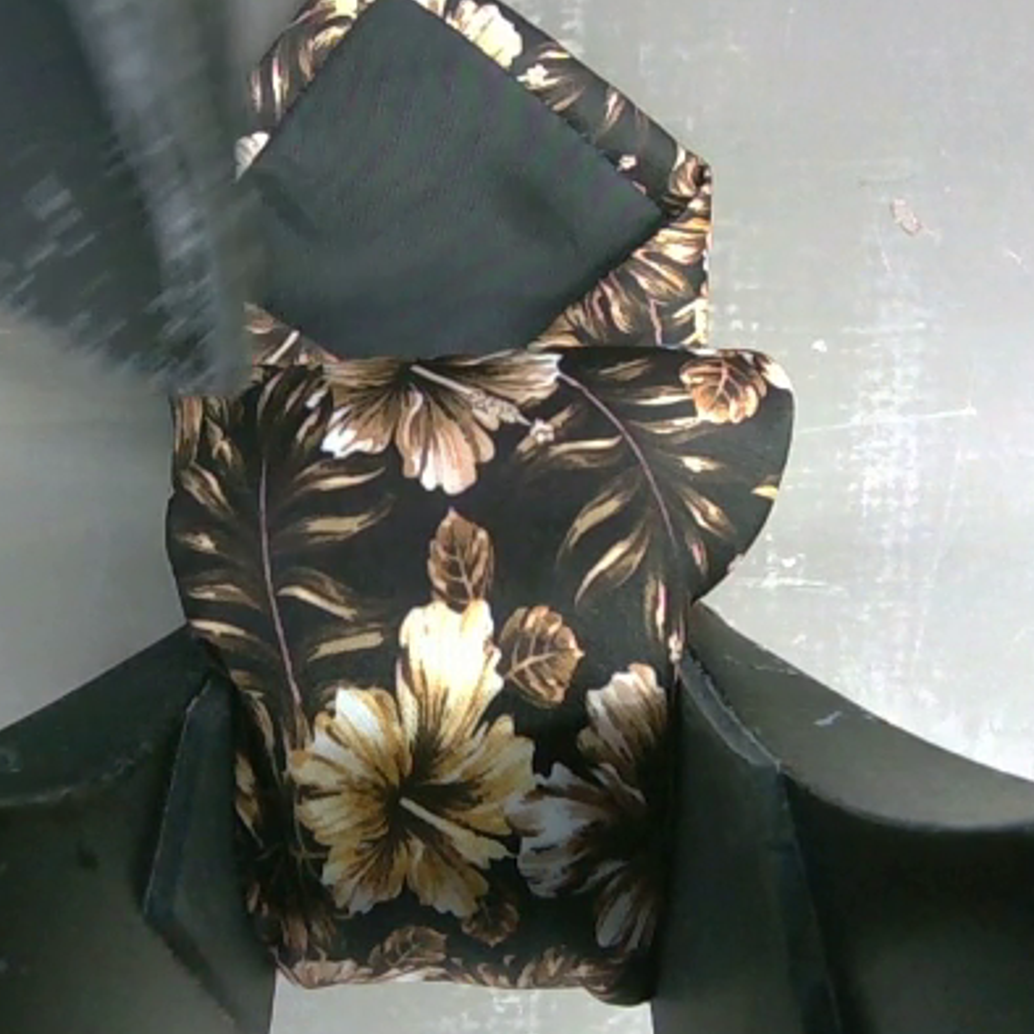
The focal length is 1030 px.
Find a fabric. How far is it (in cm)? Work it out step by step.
Pixel: (444, 562)
Endpoints: (450, 978), (486, 357)
Span in pixels = √((486 − 450)² + (978 − 357)²) = 622 px
Real span ≈ 6.3 cm
Distance from the camera = focal length × real span ÷ span in pixels = 1030 × 6.3 ÷ 622 = 10.4 cm
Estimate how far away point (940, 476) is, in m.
0.150
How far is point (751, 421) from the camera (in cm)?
10.1
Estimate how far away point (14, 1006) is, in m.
0.058
